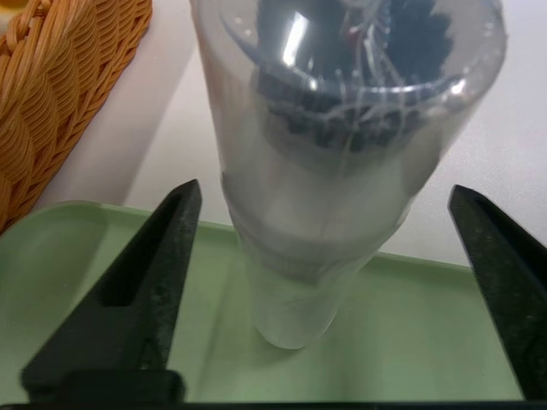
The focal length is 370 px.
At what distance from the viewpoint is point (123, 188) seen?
0.21 metres

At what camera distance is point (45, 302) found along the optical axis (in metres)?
0.18

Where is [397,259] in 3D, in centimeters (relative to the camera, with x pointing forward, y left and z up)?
(18.1, -6.3, -2.8)

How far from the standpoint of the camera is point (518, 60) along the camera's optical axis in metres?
0.26

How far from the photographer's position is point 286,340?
15.9cm

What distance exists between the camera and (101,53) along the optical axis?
0.23 m

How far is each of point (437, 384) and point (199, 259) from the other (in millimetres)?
127

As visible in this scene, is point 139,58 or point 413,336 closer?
point 413,336

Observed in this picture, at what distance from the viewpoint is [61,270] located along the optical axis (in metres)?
0.19

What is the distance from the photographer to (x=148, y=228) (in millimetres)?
97

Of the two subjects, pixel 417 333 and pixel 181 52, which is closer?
pixel 417 333

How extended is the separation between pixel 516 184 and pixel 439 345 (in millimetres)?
112

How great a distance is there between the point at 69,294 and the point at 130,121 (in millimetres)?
112

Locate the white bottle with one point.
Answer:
(326, 188)

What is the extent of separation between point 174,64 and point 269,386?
220mm

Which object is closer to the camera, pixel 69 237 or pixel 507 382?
pixel 507 382

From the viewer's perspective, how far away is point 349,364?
16.3 centimetres

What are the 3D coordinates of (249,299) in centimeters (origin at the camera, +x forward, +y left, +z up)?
(17.9, 1.1, -4.6)
